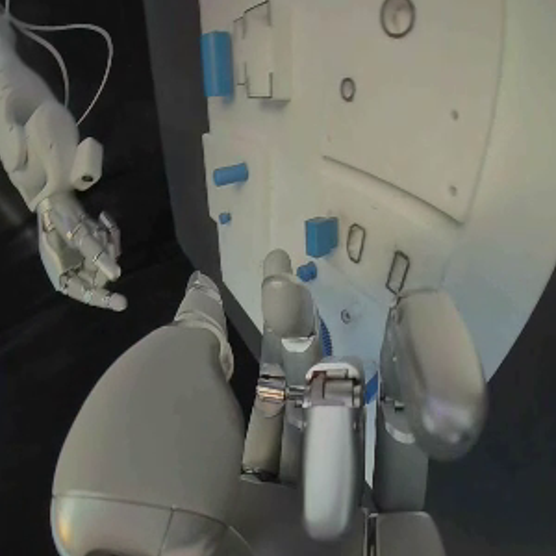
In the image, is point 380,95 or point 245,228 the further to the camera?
point 245,228

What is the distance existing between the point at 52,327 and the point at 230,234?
95.8cm

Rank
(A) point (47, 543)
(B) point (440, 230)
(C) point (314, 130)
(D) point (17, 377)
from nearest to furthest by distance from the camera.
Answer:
(B) point (440, 230) < (C) point (314, 130) < (A) point (47, 543) < (D) point (17, 377)

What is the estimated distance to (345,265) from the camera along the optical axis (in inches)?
7.97

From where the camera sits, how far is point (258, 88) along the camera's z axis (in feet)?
0.670

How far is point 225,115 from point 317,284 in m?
0.204

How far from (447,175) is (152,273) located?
1.051 m

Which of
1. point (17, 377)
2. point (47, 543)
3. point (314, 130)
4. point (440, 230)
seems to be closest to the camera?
point (440, 230)

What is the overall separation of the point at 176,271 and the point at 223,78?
0.837 meters

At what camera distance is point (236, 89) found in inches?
10.38

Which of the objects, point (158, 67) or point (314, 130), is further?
point (158, 67)

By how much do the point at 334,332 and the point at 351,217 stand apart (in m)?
0.093

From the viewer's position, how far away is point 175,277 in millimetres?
972

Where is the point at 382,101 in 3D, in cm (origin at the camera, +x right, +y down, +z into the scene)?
(6.4, -8.6, 13.8)

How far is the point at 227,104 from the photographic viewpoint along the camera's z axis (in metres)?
0.287

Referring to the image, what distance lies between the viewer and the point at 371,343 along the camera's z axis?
7.99 inches

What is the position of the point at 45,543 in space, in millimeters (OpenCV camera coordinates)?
(-564, 509, 293)

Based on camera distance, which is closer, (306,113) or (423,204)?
(423,204)

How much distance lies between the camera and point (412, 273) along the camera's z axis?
0.508 feet

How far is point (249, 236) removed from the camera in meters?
0.308

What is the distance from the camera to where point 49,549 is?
0.288m

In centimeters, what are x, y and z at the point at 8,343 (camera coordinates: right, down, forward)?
(-116.8, 17.3, 67.9)

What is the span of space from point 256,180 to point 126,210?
791 millimetres
